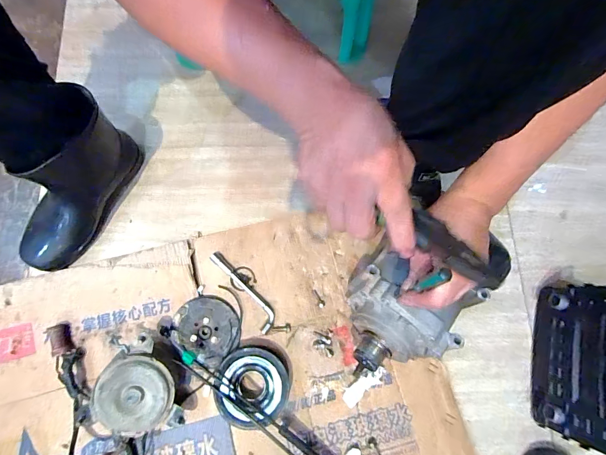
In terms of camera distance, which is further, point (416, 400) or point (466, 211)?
point (416, 400)

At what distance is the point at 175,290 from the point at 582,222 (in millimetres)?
700

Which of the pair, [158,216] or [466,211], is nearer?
[466,211]

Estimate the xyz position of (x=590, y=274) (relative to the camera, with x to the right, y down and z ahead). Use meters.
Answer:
(0.475, 0.078, 0.583)

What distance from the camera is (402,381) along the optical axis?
0.507m

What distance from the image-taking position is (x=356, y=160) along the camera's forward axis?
260mm

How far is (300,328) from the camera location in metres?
0.506

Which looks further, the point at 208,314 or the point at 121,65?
the point at 121,65

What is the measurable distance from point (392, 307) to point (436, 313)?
0.180 feet

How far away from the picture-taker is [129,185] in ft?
1.759

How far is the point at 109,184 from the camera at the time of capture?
47.6 centimetres

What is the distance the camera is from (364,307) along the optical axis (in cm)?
44.3

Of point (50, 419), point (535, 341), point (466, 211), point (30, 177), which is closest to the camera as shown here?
point (466, 211)

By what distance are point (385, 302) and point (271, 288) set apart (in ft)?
0.605

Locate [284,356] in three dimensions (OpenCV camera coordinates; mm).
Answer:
(-30, 196, 493)

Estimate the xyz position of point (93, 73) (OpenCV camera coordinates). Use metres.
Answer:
(-0.402, -0.295, 0.594)

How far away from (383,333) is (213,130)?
434mm

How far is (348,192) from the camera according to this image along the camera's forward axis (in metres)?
0.269

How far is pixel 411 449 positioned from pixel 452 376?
0.417ft

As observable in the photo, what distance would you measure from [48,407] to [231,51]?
0.540 m

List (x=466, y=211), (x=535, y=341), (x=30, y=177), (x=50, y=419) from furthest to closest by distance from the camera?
(x=535, y=341), (x=50, y=419), (x=30, y=177), (x=466, y=211)

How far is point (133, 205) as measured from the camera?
1.733 feet

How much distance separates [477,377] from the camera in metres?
0.532
